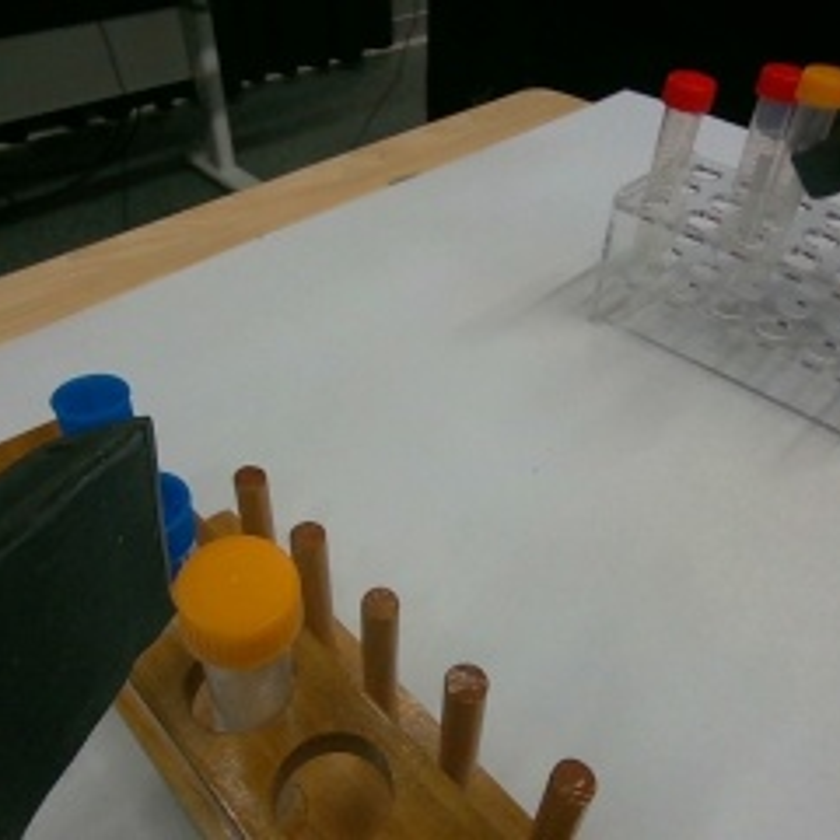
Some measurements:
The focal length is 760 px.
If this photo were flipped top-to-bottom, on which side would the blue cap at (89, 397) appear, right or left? left
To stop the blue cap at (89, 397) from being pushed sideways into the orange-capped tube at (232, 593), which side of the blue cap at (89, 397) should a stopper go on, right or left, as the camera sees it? right
